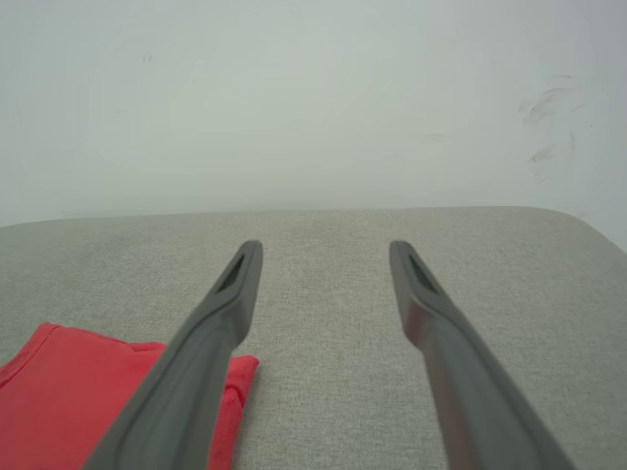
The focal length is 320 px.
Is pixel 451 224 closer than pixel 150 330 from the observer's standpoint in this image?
No

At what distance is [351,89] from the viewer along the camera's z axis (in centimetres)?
59.0

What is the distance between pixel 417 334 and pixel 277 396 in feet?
0.672

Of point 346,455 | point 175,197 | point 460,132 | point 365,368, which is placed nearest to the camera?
point 346,455

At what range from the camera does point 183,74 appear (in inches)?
24.18

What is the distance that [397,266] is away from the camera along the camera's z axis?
0.096m

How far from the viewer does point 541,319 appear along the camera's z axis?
29.0 cm

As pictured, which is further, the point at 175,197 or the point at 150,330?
the point at 175,197

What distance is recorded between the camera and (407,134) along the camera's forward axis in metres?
0.621

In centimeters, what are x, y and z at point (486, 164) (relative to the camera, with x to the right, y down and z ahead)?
(35.0, -14.3, 63.1)

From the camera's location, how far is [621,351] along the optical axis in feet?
0.839

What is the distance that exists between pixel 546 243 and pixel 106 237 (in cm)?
63.5

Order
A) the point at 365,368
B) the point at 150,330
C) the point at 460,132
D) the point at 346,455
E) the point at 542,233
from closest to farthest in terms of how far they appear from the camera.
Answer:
the point at 346,455
the point at 365,368
the point at 150,330
the point at 542,233
the point at 460,132

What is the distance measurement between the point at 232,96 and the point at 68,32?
342mm

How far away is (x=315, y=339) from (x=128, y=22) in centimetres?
66.7

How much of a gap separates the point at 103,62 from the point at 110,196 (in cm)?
31.0

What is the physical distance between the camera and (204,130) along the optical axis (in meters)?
0.668

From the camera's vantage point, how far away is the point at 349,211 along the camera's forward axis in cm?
51.4

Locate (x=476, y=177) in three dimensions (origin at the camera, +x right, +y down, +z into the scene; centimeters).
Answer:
(33.7, -12.1, 64.6)

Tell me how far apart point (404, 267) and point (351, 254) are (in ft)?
1.010

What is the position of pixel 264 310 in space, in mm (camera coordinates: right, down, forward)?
(-50, 76, 326)

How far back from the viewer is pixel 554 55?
1.692 feet

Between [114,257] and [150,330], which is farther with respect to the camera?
[114,257]
